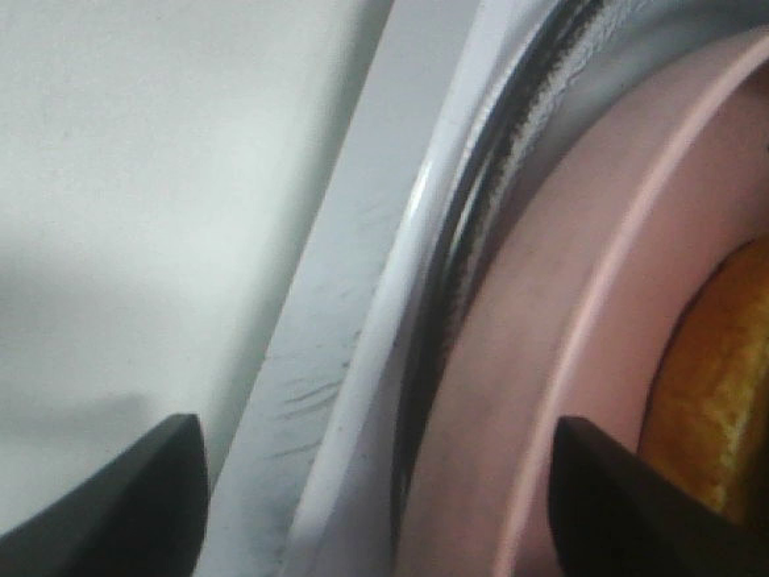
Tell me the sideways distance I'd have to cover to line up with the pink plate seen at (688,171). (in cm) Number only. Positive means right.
7.7
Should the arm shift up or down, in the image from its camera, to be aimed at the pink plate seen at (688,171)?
up
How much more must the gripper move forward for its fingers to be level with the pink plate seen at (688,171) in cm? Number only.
5.9
